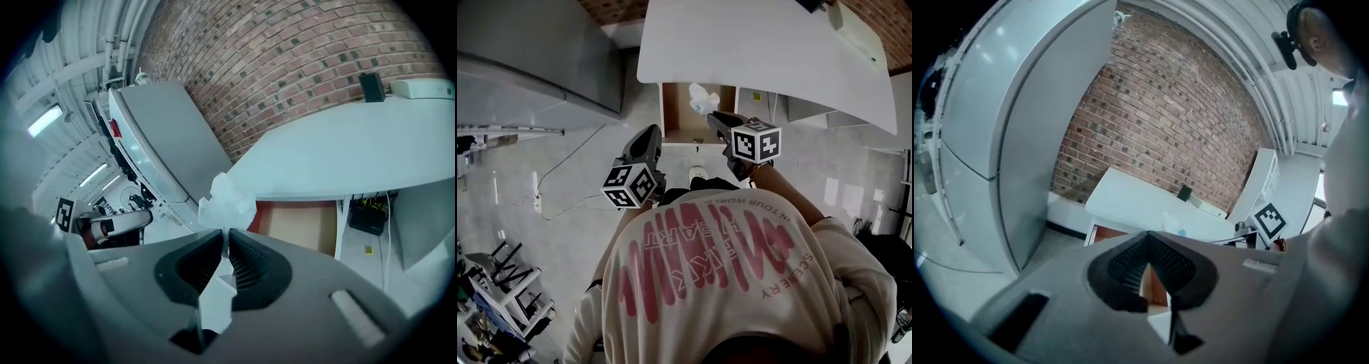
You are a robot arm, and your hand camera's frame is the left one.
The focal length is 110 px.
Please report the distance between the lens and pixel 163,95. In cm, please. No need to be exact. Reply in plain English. Somewhere near 59 cm.
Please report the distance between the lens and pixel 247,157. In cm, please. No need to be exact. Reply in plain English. Somewhere near 46 cm.
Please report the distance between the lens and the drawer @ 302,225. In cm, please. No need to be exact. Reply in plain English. Somewhere near 31 cm.
